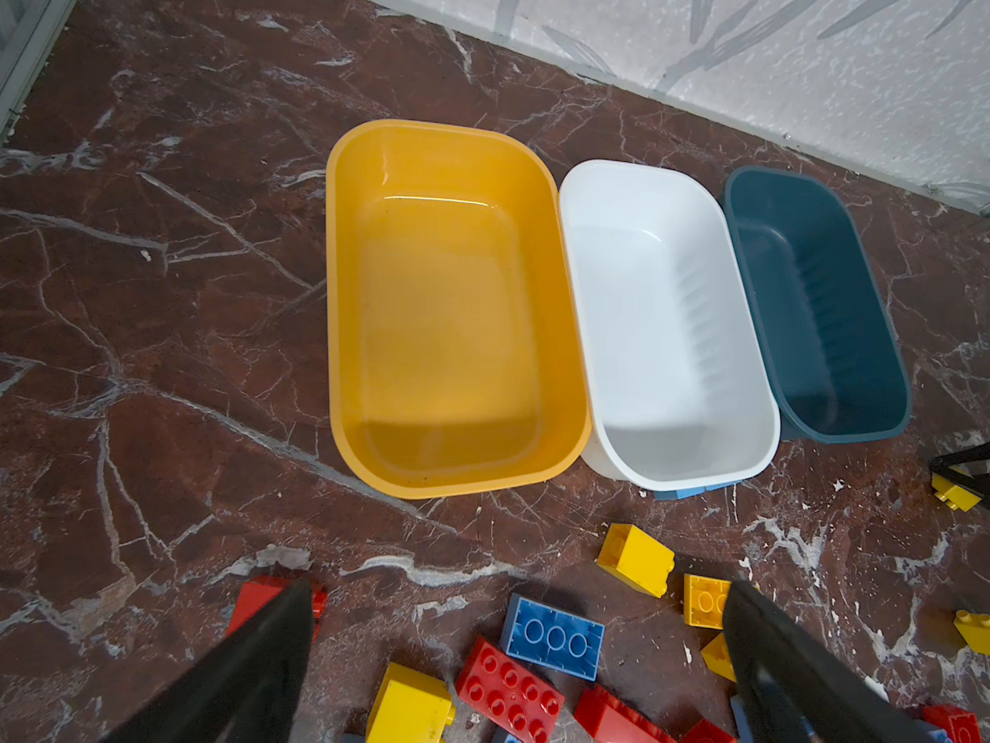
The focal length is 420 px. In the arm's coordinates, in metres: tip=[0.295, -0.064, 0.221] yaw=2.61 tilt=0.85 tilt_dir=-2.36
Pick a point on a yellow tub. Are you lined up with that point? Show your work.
Yellow tub: pixel (459, 404)
Spot straight below the gripper: (425, 557)
Offset right in the image ≈ 0.016 m
Offset up in the image ≈ 0.100 m
Image right, in the arm's axes = (cos(yaw), sin(yaw)) = (cos(2.61), sin(2.61)) = (-0.862, 0.507)
Image up, in the arm's axes = (-sin(yaw), cos(yaw)) = (-0.507, -0.862)
Move = offset right · image right + offset up · image up = 0.016 · (-0.862, 0.507) + 0.100 · (-0.507, -0.862) = (-0.064, -0.078) m
New position = tip + move = (0.295, -0.064) + (-0.064, -0.078) = (0.231, -0.142) m
Length of the move = √((-0.064)² + (-0.078)²) = 0.101 m
Lined up (within 0.02 m)? 0.101 ≥ 0.02, so no
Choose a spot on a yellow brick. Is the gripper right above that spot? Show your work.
Yellow brick: pixel (632, 558)
Spot straight below the gripper: (425, 557)
Offset right in the image ≈ 0.141 m
Offset up in the image ≈ -0.002 m
Image right, in the arm's axes = (cos(yaw), sin(yaw)) = (cos(2.61), sin(2.61)) = (-0.862, 0.507)
Image up, in the arm's axes = (-sin(yaw), cos(yaw)) = (-0.507, -0.862)
Move = offset right · image right + offset up · image up = 0.141 · (-0.862, 0.507) + (-0.002) · (-0.507, -0.862) = (-0.121, 0.073) m
New position = tip + move = (0.295, -0.064) + (-0.121, 0.073) = (0.174, 0.009) m
Length of the move = √((-0.121)² + 0.073²) = 0.141 m
Lined up (within 0.02 m)? 0.141 ≥ 0.02, so no
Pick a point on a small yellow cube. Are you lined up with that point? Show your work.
Small yellow cube: pixel (706, 592)
Spot straight below the gripper: (425, 557)
Offset right in the image ≈ 0.210 m
Offset up in the image ≈ -0.025 m
Image right, in the arm's axes = (cos(yaw), sin(yaw)) = (cos(2.61), sin(2.61)) = (-0.862, 0.507)
Image up, in the arm's axes = (-sin(yaw), cos(yaw)) = (-0.507, -0.862)
Move = offset right · image right + offset up · image up = 0.210 · (-0.862, 0.507) + (-0.025) · (-0.507, -0.862) = (-0.168, 0.128) m
New position = tip + move = (0.295, -0.064) + (-0.168, 0.128) = (0.127, 0.064) m
Length of the move = √((-0.168)² + 0.128²) = 0.211 m
Lined up (within 0.02 m)? 0.211 ≥ 0.02, so no
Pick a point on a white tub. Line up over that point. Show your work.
White tub: pixel (686, 411)
Spot straight below the gripper: (425, 557)
Offset right in the image ≈ 0.222 m
Offset up in the image ≈ 0.110 m
Image right, in the arm's axes = (cos(yaw), sin(yaw)) = (cos(2.61), sin(2.61)) = (-0.862, 0.507)
Image up, in the arm's axes = (-sin(yaw), cos(yaw)) = (-0.507, -0.862)
Move = offset right · image right + offset up · image up = 0.222 · (-0.862, 0.507) + 0.110 · (-0.507, -0.862) = (-0.247, 0.018) m
New position = tip + move = (0.295, -0.064) + (-0.247, 0.018) = (0.048, -0.046) m
Length of the move = √((-0.247)² + 0.018²) = 0.248 m
Lined up already (within 0.02 m)? 0.248 ≥ 0.02, so no
